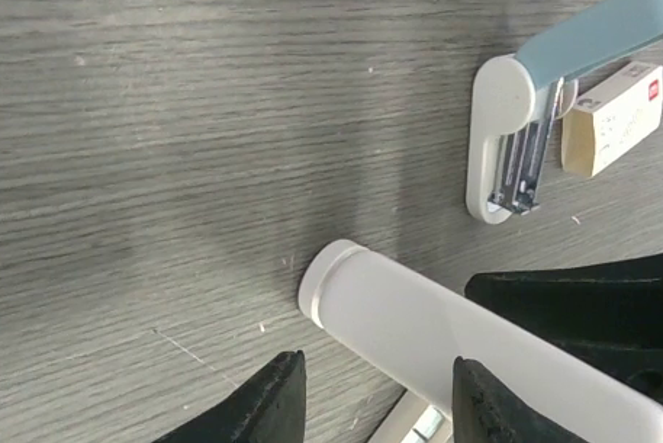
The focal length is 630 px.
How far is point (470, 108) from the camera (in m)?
0.223
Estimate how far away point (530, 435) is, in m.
0.094
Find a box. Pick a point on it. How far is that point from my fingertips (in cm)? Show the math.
Where the fingertips would meet: at (376, 368), depth ≈ 14.9 cm
Box: at (611, 118), depth ≈ 26.0 cm
Forward = object depth - fingertip depth = 26.0 - 14.9 = 11.1 cm
Right of the fingertips ≈ 9.6 cm
Down from the fingertips ≈ -9.1 cm
Straight-line distance = √(forward² + right² + down²) = √(11.1² + 9.6² + (-9.1)²) = 17.3 cm
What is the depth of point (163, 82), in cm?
14.7
